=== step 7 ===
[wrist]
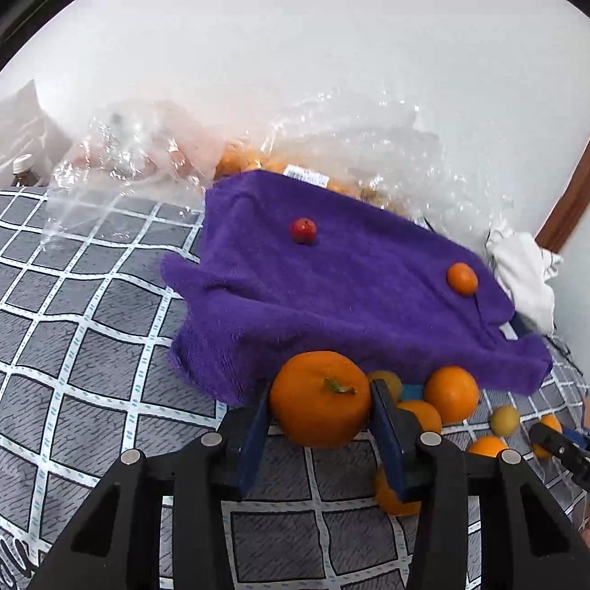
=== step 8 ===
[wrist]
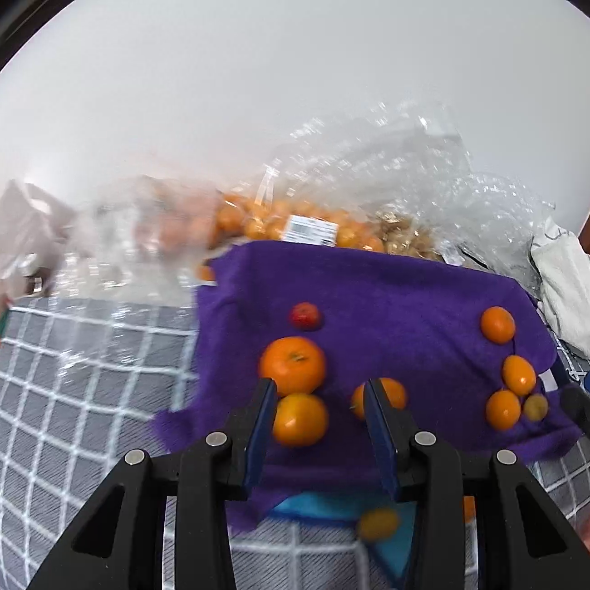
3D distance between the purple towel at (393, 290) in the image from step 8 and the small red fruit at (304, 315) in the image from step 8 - 4.2 inches
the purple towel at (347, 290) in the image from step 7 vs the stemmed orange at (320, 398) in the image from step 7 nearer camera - The stemmed orange
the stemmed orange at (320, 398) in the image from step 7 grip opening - 1.5 inches
